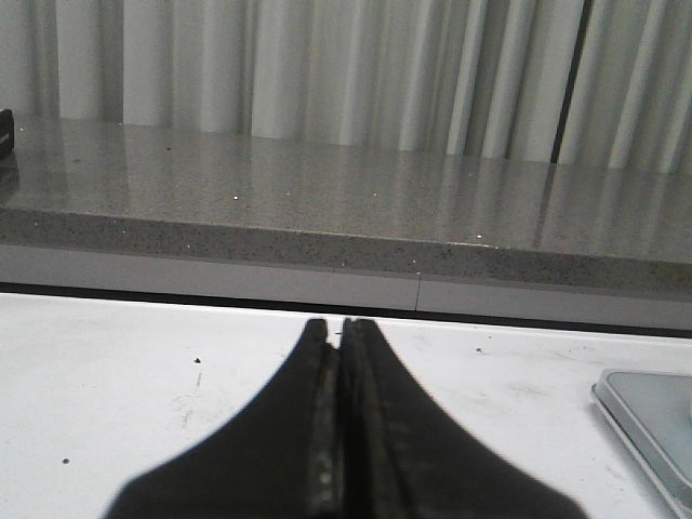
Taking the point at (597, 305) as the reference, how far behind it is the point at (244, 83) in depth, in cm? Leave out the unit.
55.6
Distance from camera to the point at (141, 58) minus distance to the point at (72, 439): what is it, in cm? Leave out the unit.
71.7
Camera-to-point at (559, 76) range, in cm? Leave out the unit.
114.7
